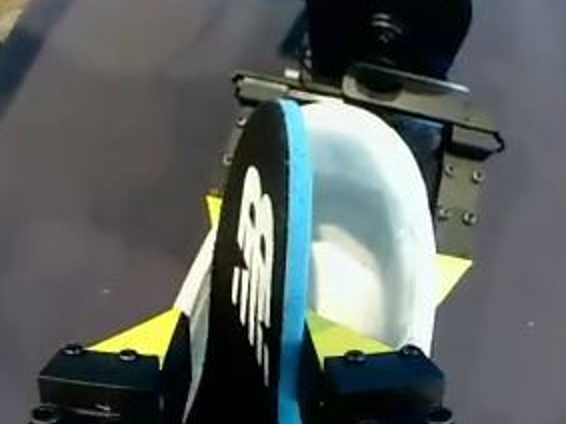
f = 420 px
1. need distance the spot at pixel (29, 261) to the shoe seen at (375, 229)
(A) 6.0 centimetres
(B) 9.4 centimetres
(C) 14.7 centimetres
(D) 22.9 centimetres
D
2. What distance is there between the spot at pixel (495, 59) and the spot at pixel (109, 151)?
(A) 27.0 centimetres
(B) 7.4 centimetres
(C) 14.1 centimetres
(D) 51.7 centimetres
A
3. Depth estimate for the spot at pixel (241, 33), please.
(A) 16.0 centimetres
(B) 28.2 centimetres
B
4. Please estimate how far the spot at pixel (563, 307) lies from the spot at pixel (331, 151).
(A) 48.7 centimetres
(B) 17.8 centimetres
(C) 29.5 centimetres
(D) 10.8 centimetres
B
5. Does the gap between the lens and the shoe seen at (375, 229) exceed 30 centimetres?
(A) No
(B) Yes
A
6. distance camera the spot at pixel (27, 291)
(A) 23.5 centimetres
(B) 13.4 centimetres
A
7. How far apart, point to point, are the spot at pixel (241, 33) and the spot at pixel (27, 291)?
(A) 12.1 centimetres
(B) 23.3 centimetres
B
